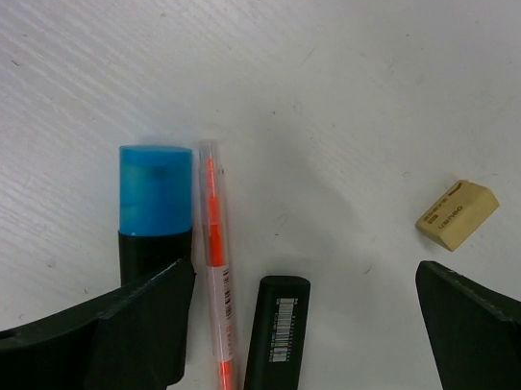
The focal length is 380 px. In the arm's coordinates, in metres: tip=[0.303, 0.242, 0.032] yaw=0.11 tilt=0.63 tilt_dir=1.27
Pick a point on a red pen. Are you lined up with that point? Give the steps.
Red pen: pixel (217, 275)
Where the gripper would land if it went straight down: (286, 245)
Gap right in the picture ≈ -0.032 m
Gap up in the picture ≈ -0.008 m
Picture right, in the arm's axes = (cos(yaw), sin(yaw)) = (cos(0.11), sin(0.11)) = (0.994, 0.110)
Picture up, in the arm's axes = (-sin(yaw), cos(yaw)) = (-0.110, 0.994)
Move = gap right · picture right + gap up · picture up = -0.032 · (0.994, 0.110) + (-0.008) · (-0.110, 0.994) = (-0.031, -0.011) m
Target = tip + move = (0.303, 0.242) + (-0.031, -0.011) = (0.272, 0.231) m
Distance to move = √((-0.031)² + (-0.011)²) = 0.033 m
Lined up (within 0.02 m)? 0.033 ≥ 0.02, so no
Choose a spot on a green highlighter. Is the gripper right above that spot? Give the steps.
Green highlighter: pixel (275, 352)
Where the gripper would land if it went straight down: (286, 245)
Gap right in the picture ≈ -0.009 m
Gap up in the picture ≈ -0.047 m
Picture right, in the arm's axes = (cos(yaw), sin(yaw)) = (cos(0.11), sin(0.11)) = (0.994, 0.110)
Picture up, in the arm's axes = (-sin(yaw), cos(yaw)) = (-0.110, 0.994)
Move = gap right · picture right + gap up · picture up = -0.009 · (0.994, 0.110) + (-0.047) · (-0.110, 0.994) = (-0.004, -0.048) m
Target = tip + move = (0.303, 0.242) + (-0.004, -0.048) = (0.299, 0.194) m
Distance to move = √((-0.004)² + (-0.048)²) = 0.048 m
Lined up (within 0.02 m)? 0.048 ≥ 0.02, so no
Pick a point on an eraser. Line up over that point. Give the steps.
Eraser: pixel (458, 213)
Where the gripper would land if it went straight down: (286, 245)
Gap right in the picture ≈ 0.078 m
Gap up in the picture ≈ 0.014 m
Picture right, in the arm's axes = (cos(yaw), sin(yaw)) = (cos(0.11), sin(0.11)) = (0.994, 0.110)
Picture up, in the arm's axes = (-sin(yaw), cos(yaw)) = (-0.110, 0.994)
Move = gap right · picture right + gap up · picture up = 0.078 · (0.994, 0.110) + 0.014 · (-0.110, 0.994) = (0.076, 0.022) m
Target = tip + move = (0.303, 0.242) + (0.076, 0.022) = (0.379, 0.264) m
Distance to move = √(0.076² + 0.022²) = 0.079 m
Lined up before the move (within 0.02 m)? 0.079 ≥ 0.02, so no
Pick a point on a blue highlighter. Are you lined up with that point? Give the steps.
Blue highlighter: pixel (152, 207)
Where the gripper would land if it went straight down: (286, 245)
Gap right in the picture ≈ -0.053 m
Gap up in the picture ≈ 0.026 m
Picture right, in the arm's axes = (cos(yaw), sin(yaw)) = (cos(0.11), sin(0.11)) = (0.994, 0.110)
Picture up, in the arm's axes = (-sin(yaw), cos(yaw)) = (-0.110, 0.994)
Move = gap right · picture right + gap up · picture up = -0.053 · (0.994, 0.110) + 0.026 · (-0.110, 0.994) = (-0.056, 0.020) m
Target = tip + move = (0.303, 0.242) + (-0.056, 0.020) = (0.247, 0.262) m
Distance to move = √((-0.056)² + 0.020²) = 0.059 m
Lined up (within 0.02 m)? 0.059 ≥ 0.02, so no
